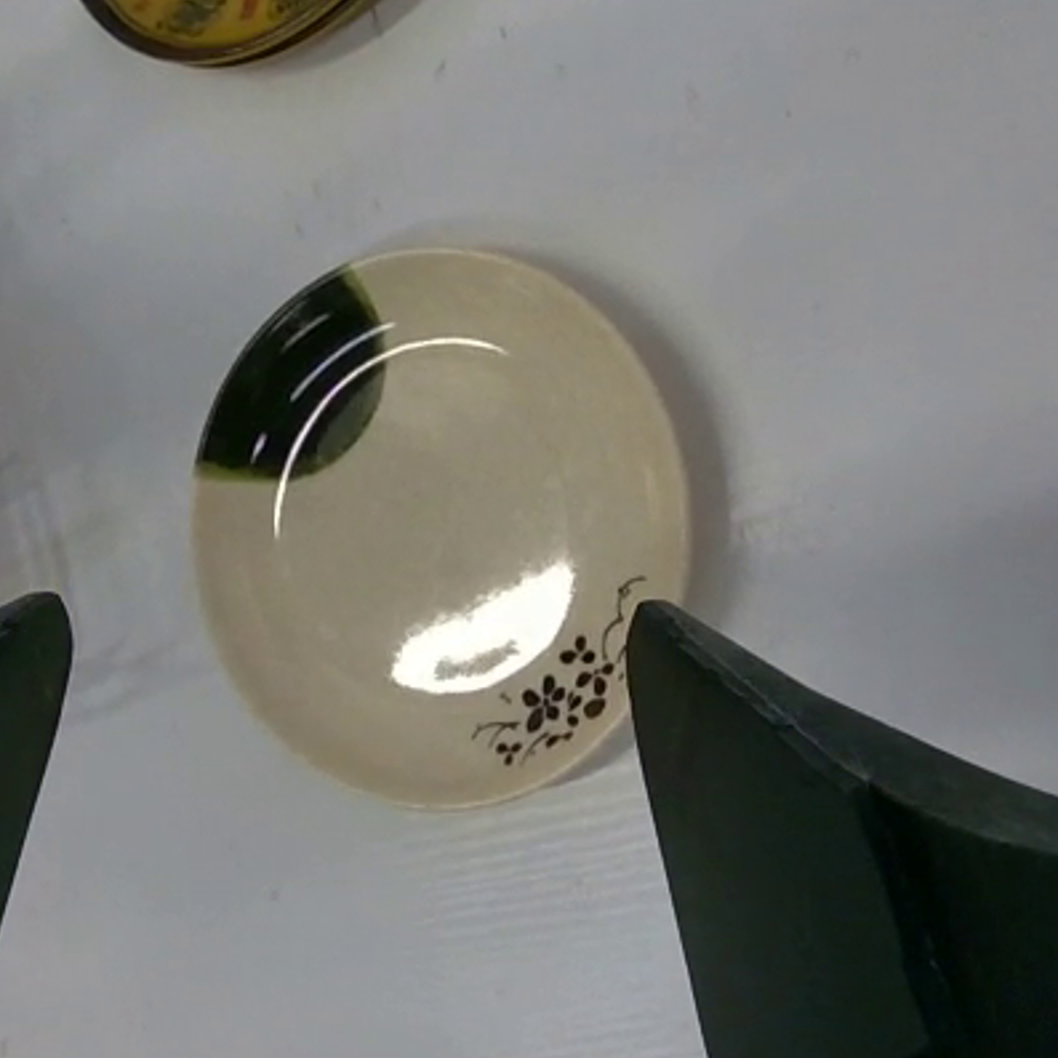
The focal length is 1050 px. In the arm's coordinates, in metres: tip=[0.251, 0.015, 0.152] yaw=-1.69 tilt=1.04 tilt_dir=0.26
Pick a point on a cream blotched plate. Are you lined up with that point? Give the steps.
Cream blotched plate: pixel (441, 475)
Where the gripper would land, going straight down: (650, 589)
Offset right in the image ≈ -0.057 m
Offset up in the image ≈ 0.030 m
Image right, in the arm's axes = (cos(yaw), sin(yaw)) = (cos(-1.69), sin(-1.69)) = (-0.119, -0.993)
Image up, in the arm's axes = (-sin(yaw), cos(yaw)) = (0.993, -0.119)
Move = offset right × image right + offset up × image up = -0.057 × (-0.119, -0.993) + 0.030 × (0.993, -0.119) = (0.037, 0.053) m
Goal = tip + move = (0.251, 0.015) + (0.037, 0.053) = (0.288, 0.068) m
Length of the move = √(0.037² + 0.053²) = 0.065 m
Lined up (within 0.02 m)? 0.065 ≥ 0.02, so no
